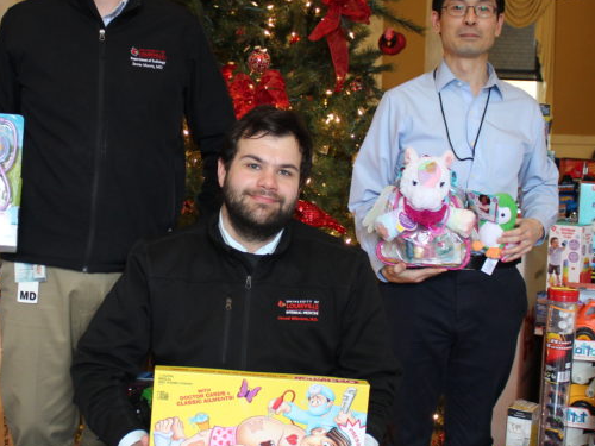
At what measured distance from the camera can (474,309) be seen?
113 inches

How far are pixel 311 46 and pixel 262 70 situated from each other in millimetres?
282

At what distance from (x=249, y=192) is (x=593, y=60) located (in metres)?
11.8

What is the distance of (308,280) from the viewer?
243 cm

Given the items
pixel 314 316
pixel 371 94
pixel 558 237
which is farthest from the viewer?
pixel 371 94

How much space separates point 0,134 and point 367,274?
98cm

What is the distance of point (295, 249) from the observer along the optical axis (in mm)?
2459

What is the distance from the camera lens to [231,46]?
4178mm

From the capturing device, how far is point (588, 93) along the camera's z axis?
13.3 m

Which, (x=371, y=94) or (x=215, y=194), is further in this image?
(x=371, y=94)

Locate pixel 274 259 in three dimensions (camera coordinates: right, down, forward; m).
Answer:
(-0.06, 0.09, 2.42)

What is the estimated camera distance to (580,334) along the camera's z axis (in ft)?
10.5

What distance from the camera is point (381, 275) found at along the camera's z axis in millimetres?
2935

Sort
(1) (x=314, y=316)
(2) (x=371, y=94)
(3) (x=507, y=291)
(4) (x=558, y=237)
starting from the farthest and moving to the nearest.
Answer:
(2) (x=371, y=94) > (4) (x=558, y=237) > (3) (x=507, y=291) > (1) (x=314, y=316)

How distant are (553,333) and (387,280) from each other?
2.10 ft

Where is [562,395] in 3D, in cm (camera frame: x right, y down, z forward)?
(82, 54, 321)

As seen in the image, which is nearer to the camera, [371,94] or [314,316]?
[314,316]

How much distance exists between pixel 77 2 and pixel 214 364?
992 millimetres

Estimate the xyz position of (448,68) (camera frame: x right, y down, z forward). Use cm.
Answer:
(44, -45, 297)

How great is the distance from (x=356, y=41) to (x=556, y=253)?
1.32 m

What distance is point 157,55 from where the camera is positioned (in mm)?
2570

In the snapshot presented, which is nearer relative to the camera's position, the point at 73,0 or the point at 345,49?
the point at 73,0

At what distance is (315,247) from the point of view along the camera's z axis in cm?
247
